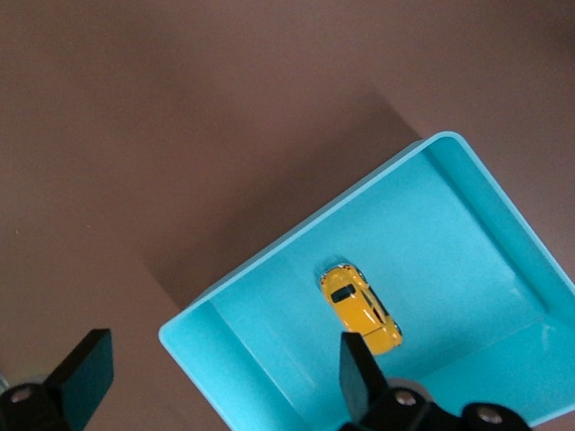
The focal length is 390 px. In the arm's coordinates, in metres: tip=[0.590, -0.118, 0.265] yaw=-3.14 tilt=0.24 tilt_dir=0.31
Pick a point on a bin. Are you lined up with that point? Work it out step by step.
Bin: at (232, 357)
Going straight down, the gripper lands at: (298, 208)
Error right in the picture ~ -0.070 m
Error up in the picture ~ -0.167 m
Picture right, in the arm's axes = (cos(yaw), sin(yaw)) = (cos(-3.14), sin(-3.14)) = (-1.000, -0.002)
Picture up, in the arm's axes = (-sin(yaw), cos(yaw)) = (0.002, -1.000)
Move = error right * picture right + error up * picture up = -0.070 * (-1.000, -0.002) + (-0.167) * (0.002, -1.000) = (0.070, 0.167) m
Goal = tip + move = (0.590, -0.118) + (0.070, 0.167) = (0.660, 0.049) m
Distance to move = sqrt(0.070**2 + 0.167**2) = 0.181 m
Lined up (within 0.02 m)? 0.181 >= 0.02, so no
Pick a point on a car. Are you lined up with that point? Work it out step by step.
Car: at (361, 308)
Going straight down, the gripper lands at: (298, 208)
Error right in the picture ~ 0.067 m
Error up in the picture ~ -0.093 m
Picture right, in the arm's axes = (cos(yaw), sin(yaw)) = (cos(-3.14), sin(-3.14)) = (-1.000, -0.002)
Picture up, in the arm's axes = (-sin(yaw), cos(yaw)) = (0.002, -1.000)
Move = error right * picture right + error up * picture up = 0.067 * (-1.000, -0.002) + (-0.093) * (0.002, -1.000) = (-0.067, 0.093) m
Goal = tip + move = (0.590, -0.118) + (-0.067, 0.093) = (0.523, -0.025) m
Distance to move = sqrt((-0.067)**2 + 0.093**2) = 0.115 m
Lined up (within 0.02 m)? 0.115 >= 0.02, so no
